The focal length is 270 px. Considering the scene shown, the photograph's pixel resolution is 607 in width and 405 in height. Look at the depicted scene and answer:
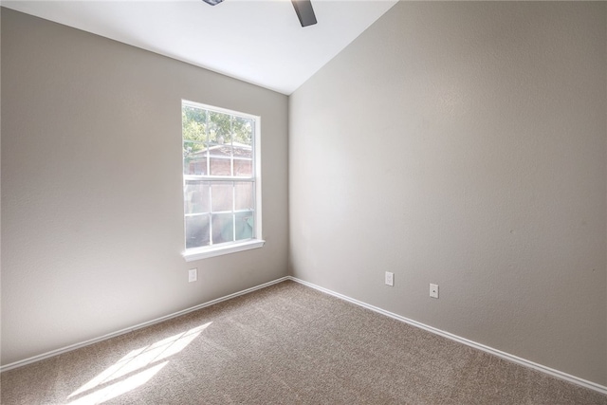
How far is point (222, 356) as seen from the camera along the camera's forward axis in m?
1.97

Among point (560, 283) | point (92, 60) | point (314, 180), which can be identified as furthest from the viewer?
point (314, 180)

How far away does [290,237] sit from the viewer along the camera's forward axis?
11.5ft

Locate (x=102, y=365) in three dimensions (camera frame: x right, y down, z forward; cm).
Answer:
(-137, 111, 187)

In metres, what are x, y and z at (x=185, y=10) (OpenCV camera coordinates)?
(-0.86, -1.39, 1.99)

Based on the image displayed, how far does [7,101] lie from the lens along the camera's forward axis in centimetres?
176

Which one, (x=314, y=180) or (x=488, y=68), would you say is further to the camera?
(x=314, y=180)

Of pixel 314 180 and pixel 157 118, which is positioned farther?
pixel 314 180

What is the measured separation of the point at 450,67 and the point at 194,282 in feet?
9.51

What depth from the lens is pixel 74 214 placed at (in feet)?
6.61

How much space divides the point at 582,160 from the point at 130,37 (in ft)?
10.6

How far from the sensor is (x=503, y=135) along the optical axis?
6.20 ft

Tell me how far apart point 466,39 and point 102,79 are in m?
2.75

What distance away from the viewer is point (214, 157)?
2844 millimetres

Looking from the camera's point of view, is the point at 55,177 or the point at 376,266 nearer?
the point at 55,177

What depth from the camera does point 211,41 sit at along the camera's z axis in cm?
231

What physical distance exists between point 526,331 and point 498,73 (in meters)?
1.77

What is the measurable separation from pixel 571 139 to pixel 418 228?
1109 mm

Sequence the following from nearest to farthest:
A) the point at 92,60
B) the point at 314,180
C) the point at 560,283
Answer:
the point at 560,283, the point at 92,60, the point at 314,180

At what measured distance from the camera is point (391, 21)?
2408 millimetres

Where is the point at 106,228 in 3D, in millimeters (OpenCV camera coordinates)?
(-1548, 201, 2154)

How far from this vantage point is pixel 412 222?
2.38 metres

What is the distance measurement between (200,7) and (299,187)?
196 cm
